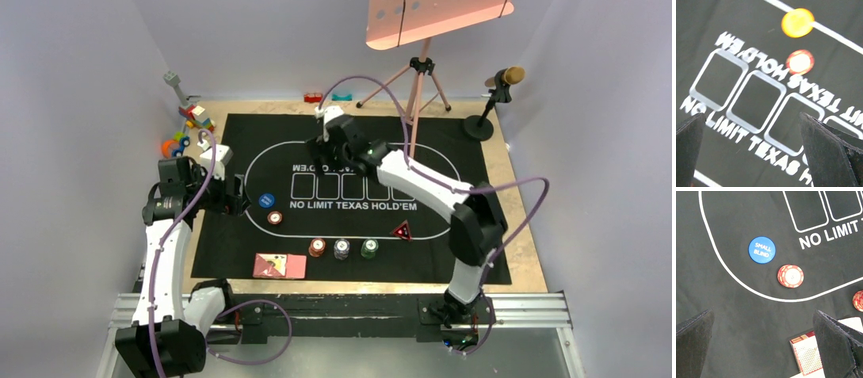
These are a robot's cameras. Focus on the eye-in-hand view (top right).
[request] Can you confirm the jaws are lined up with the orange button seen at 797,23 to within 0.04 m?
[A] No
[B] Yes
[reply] A
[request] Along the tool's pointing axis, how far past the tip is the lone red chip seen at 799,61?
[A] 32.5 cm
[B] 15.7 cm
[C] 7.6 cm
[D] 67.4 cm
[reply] B
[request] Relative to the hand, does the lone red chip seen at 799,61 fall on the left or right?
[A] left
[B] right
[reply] B
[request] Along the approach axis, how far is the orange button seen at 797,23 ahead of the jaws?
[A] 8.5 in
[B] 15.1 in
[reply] A
